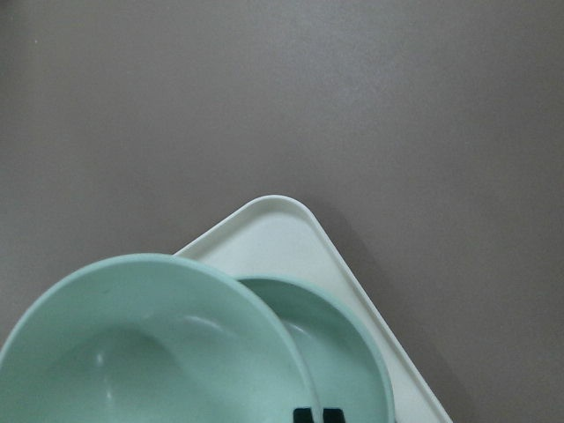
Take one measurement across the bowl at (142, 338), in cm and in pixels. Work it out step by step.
Real span ≈ 12.5 cm
Edge pixels: (8, 338), (291, 338)
Span in the image = 291 - 8 = 283 px
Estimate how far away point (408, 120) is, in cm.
27.8
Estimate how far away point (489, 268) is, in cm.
25.3
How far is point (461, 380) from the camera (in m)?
0.247
